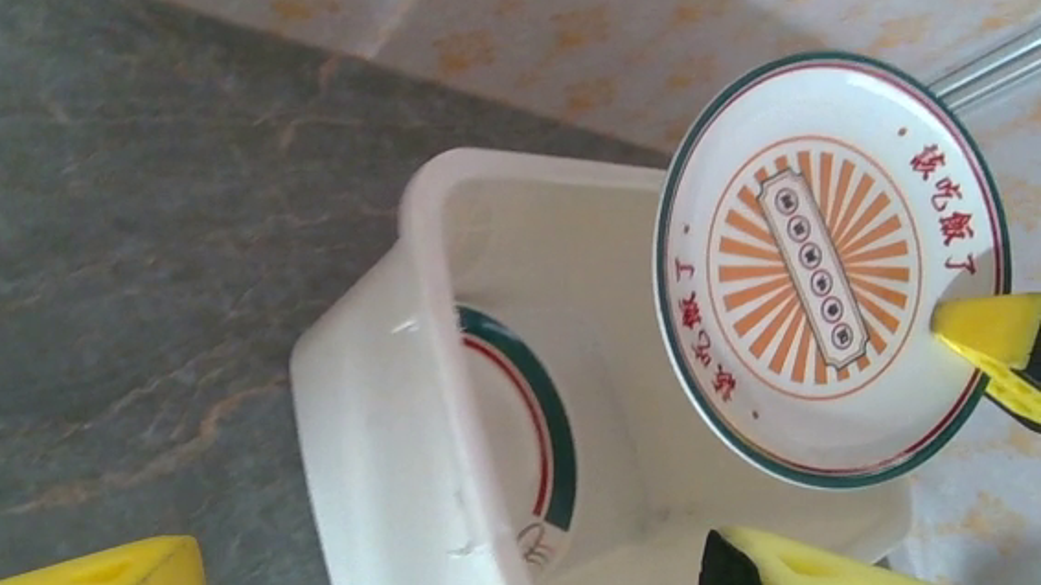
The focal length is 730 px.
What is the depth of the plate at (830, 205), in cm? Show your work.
Actual size ≈ 17.8 cm
Opposite edges: (832, 54), (832, 486)
Size in pixels = 486 − 54 = 432 px
Depth = focal length × actual size ÷ size in pixels = 730 × 17.8 ÷ 432 = 30.1 cm
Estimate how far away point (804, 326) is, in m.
0.31
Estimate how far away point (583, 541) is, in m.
0.50
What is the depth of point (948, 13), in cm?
62.9
